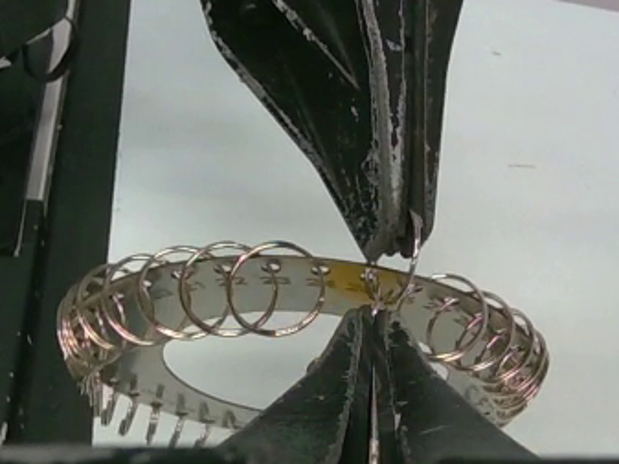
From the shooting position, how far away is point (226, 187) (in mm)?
500

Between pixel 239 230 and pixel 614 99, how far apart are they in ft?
1.29

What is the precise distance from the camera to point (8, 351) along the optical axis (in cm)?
40.0

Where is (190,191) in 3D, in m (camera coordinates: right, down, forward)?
(-0.079, -0.027, 0.491)

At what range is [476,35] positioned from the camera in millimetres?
665

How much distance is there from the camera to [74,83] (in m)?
0.53

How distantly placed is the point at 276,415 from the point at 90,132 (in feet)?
1.48

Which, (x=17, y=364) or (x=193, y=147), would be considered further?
(x=193, y=147)

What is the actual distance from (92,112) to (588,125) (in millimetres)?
413

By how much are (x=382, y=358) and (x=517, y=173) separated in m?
0.48

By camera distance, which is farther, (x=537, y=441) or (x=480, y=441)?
(x=537, y=441)

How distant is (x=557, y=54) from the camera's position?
676 mm

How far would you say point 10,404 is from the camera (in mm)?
384

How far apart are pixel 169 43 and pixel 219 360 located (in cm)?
27.4

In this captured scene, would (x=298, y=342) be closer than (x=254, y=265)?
No

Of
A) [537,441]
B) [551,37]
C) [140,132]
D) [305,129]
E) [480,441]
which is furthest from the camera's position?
[551,37]

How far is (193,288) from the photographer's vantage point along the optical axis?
176 mm

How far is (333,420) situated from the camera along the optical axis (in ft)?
0.29

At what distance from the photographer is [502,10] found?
698mm

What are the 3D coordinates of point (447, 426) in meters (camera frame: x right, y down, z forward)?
(0.017, 0.023, 0.085)

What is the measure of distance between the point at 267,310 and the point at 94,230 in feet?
1.03

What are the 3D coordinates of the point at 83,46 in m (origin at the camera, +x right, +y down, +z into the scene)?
(-0.168, -0.138, 0.555)

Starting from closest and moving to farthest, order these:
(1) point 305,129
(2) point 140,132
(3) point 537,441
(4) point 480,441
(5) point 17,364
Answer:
(4) point 480,441
(1) point 305,129
(5) point 17,364
(3) point 537,441
(2) point 140,132
